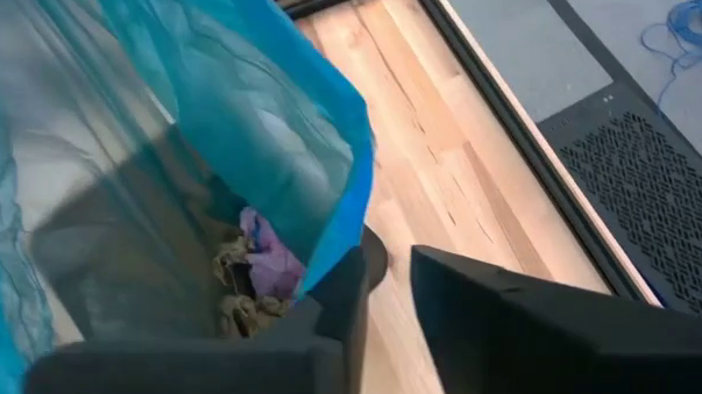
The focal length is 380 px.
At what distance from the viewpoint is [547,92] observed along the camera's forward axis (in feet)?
4.68

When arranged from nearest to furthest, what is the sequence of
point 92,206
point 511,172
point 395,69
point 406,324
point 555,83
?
point 92,206, point 406,324, point 511,172, point 395,69, point 555,83

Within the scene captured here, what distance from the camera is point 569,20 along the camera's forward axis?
1.53 metres

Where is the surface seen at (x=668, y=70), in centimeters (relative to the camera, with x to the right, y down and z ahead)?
(122.0, -48.7, 142.6)

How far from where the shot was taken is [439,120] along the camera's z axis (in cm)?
53.6

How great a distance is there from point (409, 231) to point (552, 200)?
191mm

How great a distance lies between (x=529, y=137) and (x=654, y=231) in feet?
1.20

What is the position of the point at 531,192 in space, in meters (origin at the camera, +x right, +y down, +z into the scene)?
(0.237, -0.006, 0.492)

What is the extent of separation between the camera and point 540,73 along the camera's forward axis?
1455 millimetres

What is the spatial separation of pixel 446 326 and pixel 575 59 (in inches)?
68.50

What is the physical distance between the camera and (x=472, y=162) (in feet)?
1.68

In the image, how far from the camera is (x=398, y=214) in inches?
19.45

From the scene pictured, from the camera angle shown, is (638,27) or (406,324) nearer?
(406,324)

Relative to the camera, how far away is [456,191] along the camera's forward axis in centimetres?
49.9

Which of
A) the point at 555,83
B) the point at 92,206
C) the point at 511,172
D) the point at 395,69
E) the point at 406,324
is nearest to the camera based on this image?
the point at 92,206

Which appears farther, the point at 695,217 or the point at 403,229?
the point at 695,217

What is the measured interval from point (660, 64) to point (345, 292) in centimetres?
188.9

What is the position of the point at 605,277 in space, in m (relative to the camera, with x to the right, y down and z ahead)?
(0.306, 0.096, 0.448)

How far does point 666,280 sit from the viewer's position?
0.63m

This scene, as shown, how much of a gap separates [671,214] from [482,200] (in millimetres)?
439

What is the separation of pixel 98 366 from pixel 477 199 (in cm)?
49.6

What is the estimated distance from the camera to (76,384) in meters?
0.04

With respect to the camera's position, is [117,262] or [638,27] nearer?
[117,262]
